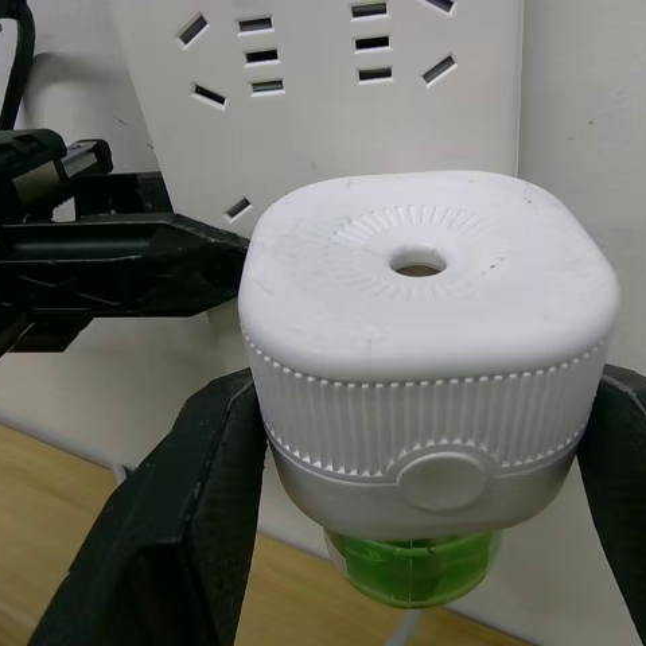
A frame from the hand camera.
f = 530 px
Input: Looking at this photo, is the green bottle at column 411, row 567 or the mosquito repellent heater at column 423, row 335 farther from where the picture was taken?
A: the mosquito repellent heater
B: the green bottle
Output: B
Input: What would you say the width of the mosquito repellent heater at column 423, row 335 is?
A: 7.1 in
B: 1.1 in
C: 2.0 in
D: 3.8 in
Output: C
Input: How long is the mosquito repellent heater at column 423, row 335?
A: 3.6 in
B: 2.2 in
Output: A
Input: Between the green bottle at column 411, row 567 and the mosquito repellent heater at column 423, row 335, how far is it?
A: 0.8 in
B: 2.2 in
C: 1.3 in
Output: B
